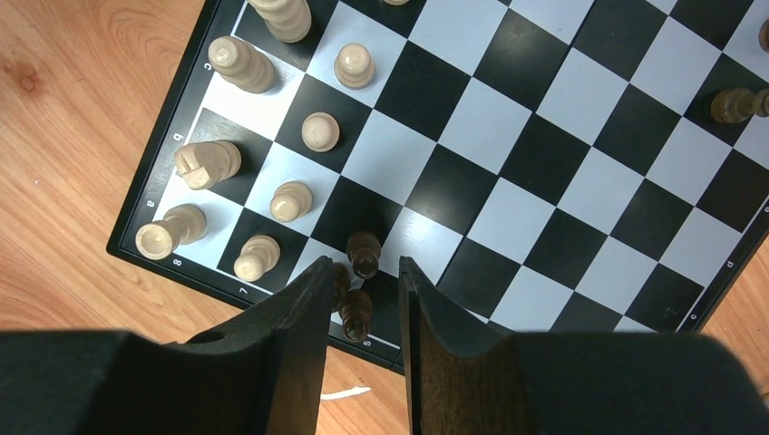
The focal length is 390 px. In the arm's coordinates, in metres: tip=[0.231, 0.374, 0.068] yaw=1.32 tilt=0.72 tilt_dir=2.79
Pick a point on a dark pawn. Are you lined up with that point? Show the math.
Dark pawn: pixel (365, 255)
Where the gripper would land if it went straight down: (364, 262)
Gap right in the picture ≈ 0.000 m
Gap up in the picture ≈ 0.003 m
Picture right, in the arm's axes = (cos(yaw), sin(yaw)) = (cos(1.32), sin(1.32)) = (0.248, 0.969)
Picture up, in the arm's axes = (-sin(yaw), cos(yaw)) = (-0.969, 0.248)
Move = gap right × picture right + gap up × picture up = 0.000 × (0.248, 0.969) + 0.003 × (-0.969, 0.248) = (-0.003, 0.001) m
Goal = tip + move = (0.231, 0.374) + (-0.003, 0.001) = (0.228, 0.375) m
Length of the move = √((-0.003)² + 0.001²) = 0.003 m
Lined up (within 0.02 m)? 0.003 < 0.02, so yes
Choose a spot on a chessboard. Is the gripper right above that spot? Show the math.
Chessboard: pixel (508, 119)
Where the gripper would land if it went straight down: (364, 262)
Gap right in the picture ≈ 0.065 m
Gap up in the picture ≈ 0.058 m
Picture right, in the arm's axes = (cos(yaw), sin(yaw)) = (cos(1.32), sin(1.32)) = (0.248, 0.969)
Picture up, in the arm's axes = (-sin(yaw), cos(yaw)) = (-0.969, 0.248)
Move = gap right × picture right + gap up × picture up = 0.065 × (0.248, 0.969) + 0.058 × (-0.969, 0.248) = (-0.040, 0.077) m
Goal = tip + move = (0.231, 0.374) + (-0.040, 0.077) = (0.191, 0.451) m
Length of the move = √((-0.040)² + 0.077²) = 0.087 m
Lined up (within 0.02 m)? 0.087 ≥ 0.02, so no
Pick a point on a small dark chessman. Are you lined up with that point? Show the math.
Small dark chessman: pixel (356, 313)
Where the gripper would land if it went straight down: (364, 262)
Gap right in the picture ≈ -0.003 m
Gap up in the picture ≈ -0.025 m
Picture right, in the arm's axes = (cos(yaw), sin(yaw)) = (cos(1.32), sin(1.32)) = (0.248, 0.969)
Picture up, in the arm's axes = (-sin(yaw), cos(yaw)) = (-0.969, 0.248)
Move = gap right × picture right + gap up × picture up = -0.003 × (0.248, 0.969) + (-0.025) × (-0.969, 0.248) = (0.023, -0.009) m
Goal = tip + move = (0.231, 0.374) + (0.023, -0.009) = (0.254, 0.365) m
Length of the move = √(0.023² + (-0.009)²) = 0.025 m
Lined up (within 0.02 m)? 0.025 ≥ 0.02, so no
